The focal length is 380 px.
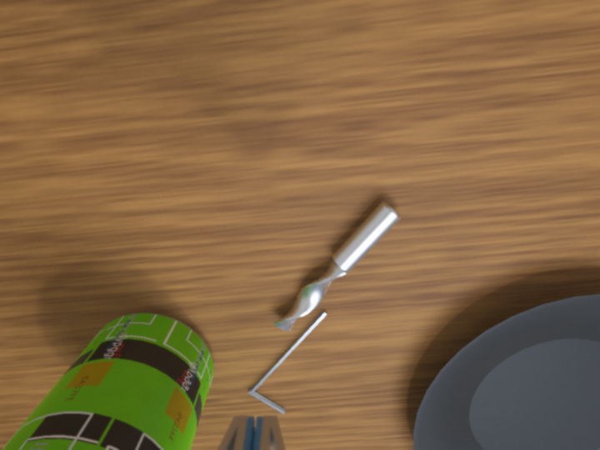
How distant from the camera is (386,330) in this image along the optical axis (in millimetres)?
225

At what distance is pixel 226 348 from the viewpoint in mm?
231

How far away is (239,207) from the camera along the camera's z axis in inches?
7.83

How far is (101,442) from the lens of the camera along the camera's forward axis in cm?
14.2

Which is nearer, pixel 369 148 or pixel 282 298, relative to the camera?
pixel 369 148

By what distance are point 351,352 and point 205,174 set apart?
13.6cm

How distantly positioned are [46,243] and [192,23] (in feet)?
0.463

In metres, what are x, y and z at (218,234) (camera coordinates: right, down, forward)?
(-0.044, 0.005, 0.204)

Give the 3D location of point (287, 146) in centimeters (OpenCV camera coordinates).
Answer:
(-0.6, -3.9, 18.7)

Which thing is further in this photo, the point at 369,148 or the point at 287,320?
the point at 287,320

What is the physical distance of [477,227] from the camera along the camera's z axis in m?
0.201

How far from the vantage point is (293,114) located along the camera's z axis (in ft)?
0.597

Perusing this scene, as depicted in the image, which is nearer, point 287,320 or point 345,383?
point 287,320

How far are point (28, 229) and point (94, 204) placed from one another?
0.041 meters

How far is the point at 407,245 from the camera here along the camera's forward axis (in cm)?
20.5

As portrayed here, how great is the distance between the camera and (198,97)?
0.590ft

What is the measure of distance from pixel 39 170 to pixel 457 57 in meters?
0.212
